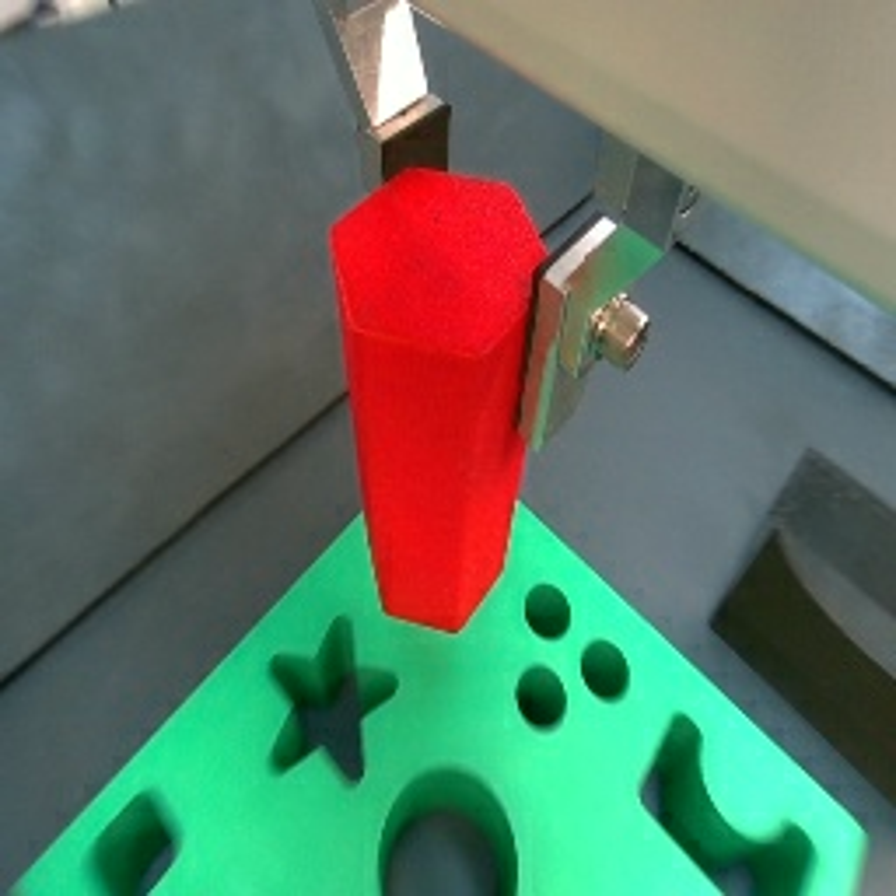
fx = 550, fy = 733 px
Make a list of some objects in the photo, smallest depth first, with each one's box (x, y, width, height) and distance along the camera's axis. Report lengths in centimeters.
green shape sorter board: [14, 508, 850, 388]; 22.5 cm
black block: [714, 455, 182, 347]; 25.7 cm

